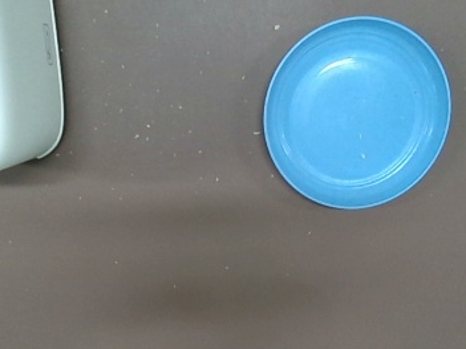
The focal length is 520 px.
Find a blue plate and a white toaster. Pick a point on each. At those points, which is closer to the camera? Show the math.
Blue plate: pixel (359, 110), depth ≈ 55.8 cm
White toaster: pixel (3, 32), depth ≈ 40.8 cm
Depths: 40.8 < 55.8
Closer: white toaster
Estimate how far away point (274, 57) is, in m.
0.55
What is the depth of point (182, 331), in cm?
64.8
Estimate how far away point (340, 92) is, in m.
0.55
